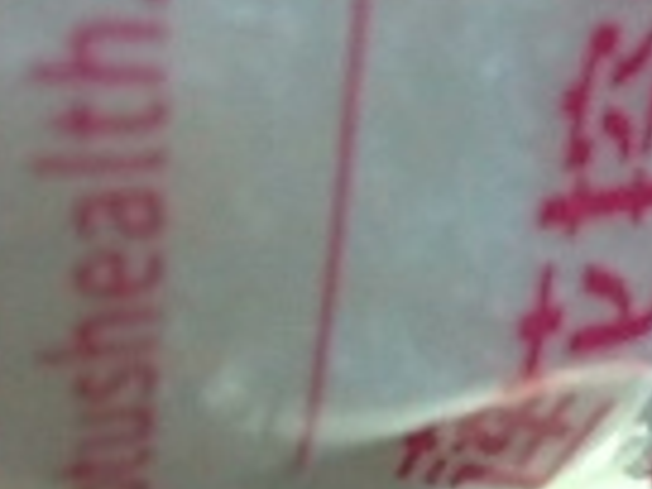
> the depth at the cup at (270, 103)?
Somewhere near 4.8 centimeters.
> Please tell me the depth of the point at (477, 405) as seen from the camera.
I'd say 6.1 centimeters.
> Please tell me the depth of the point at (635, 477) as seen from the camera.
6.9 centimeters.
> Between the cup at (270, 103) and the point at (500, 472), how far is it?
It comes to 3.0 centimeters.
